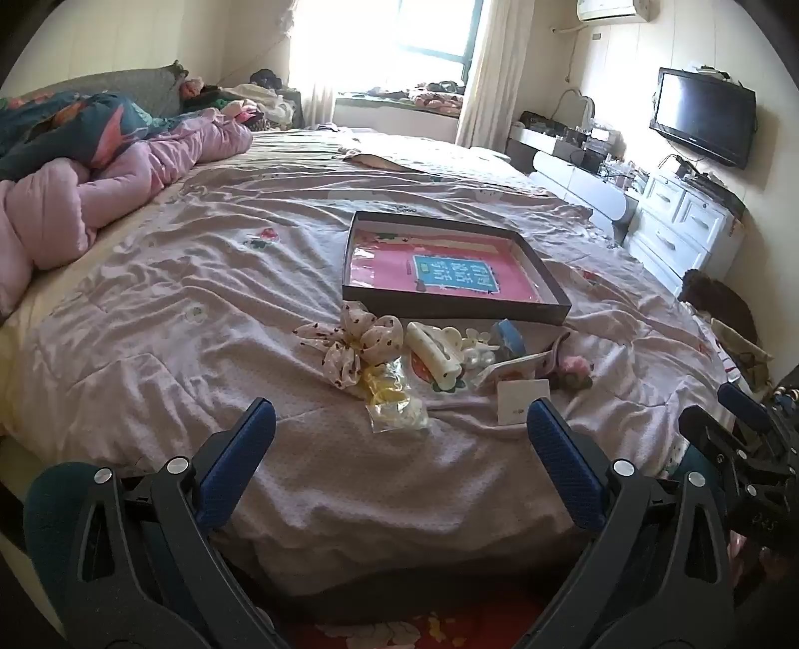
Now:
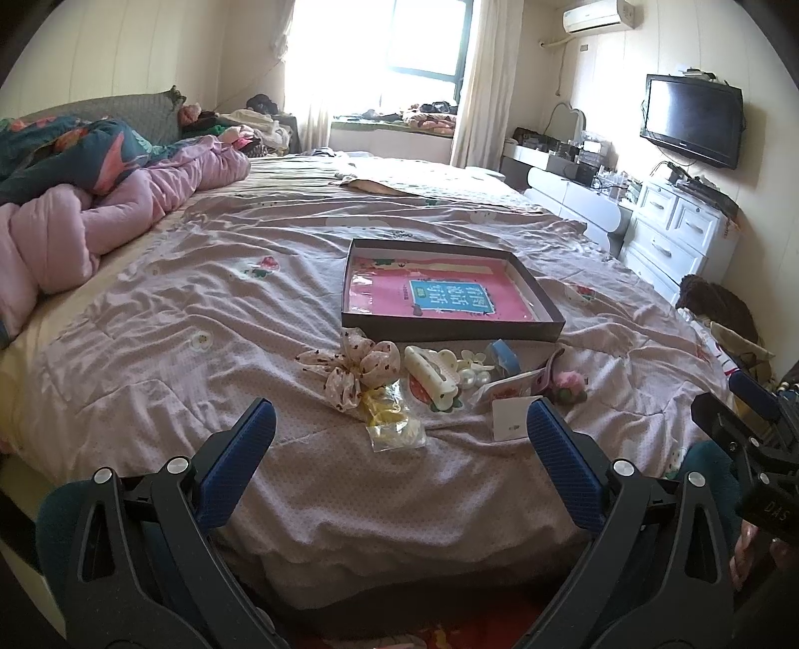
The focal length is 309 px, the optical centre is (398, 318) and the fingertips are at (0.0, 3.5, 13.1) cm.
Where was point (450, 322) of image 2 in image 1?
[454, 299]
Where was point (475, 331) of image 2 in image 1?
[480, 310]
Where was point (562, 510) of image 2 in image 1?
[562, 506]
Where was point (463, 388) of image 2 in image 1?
[466, 367]
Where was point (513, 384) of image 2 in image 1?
[518, 366]
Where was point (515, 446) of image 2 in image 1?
[518, 431]
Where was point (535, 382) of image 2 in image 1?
[540, 365]
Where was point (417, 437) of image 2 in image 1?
[418, 418]
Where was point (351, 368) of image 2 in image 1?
[351, 343]
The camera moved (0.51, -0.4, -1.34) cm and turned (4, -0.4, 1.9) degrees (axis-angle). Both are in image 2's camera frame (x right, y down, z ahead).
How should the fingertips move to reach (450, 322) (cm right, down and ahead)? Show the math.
Same point in image 1: (454, 299)
Lens distortion: small
Without the rotation = (454, 299) rotated by (-4, 0.4, -1.9) degrees = (456, 319)
Parallax in x = 456 − 450 = 6 px, too small to triangulate
Estimated depth ≈ 36.0 cm
Right of the camera = (x − centre x) × depth / focal length = (450 − 398) × 36.0 / 309 = 6.1 cm
Down from the camera = (y − centre y) × depth / focal length = (322 − 318) × 36.0 / 309 = 0.5 cm
From the fingertips = (right, down, depth) − fingertips = (6.1, 0.5, 36.0) − (0.0, 3.5, 13.1) = (6.1, -3.0, 22.9) cm
Between the fingers? no
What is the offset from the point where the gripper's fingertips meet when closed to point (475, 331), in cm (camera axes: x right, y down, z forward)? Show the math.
Same point in image 1: (480, 310)
Lens distortion: small
Without the rotation = (480, 310) rotated by (-4, 0.4, -1.9) degrees = (482, 329)
Parallax in x = 482 − 475 = 7 px, too small to triangulate
Estimated depth ≈ 37.0 cm
Right of the camera ≈ 9.5 cm
Down from the camera ≈ 1.6 cm
From the fingertips = (right, down, depth) − fingertips = (9.5, 1.6, 37.0) − (0.0, 3.5, 13.1) = (9.5, -1.9, 23.9) cm
Between the fingers? no
